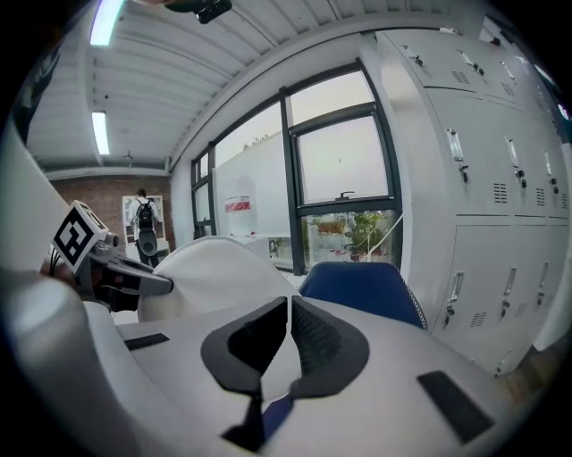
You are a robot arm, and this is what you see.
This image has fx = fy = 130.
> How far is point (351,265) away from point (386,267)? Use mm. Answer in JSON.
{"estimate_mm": 118}
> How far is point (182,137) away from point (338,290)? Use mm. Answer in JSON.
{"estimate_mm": 3690}
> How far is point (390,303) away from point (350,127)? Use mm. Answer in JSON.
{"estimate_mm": 1376}
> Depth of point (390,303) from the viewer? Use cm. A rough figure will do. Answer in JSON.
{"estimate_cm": 33}
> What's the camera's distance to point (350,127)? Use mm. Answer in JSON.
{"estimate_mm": 1002}
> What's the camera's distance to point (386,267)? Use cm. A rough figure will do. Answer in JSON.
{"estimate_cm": 38}
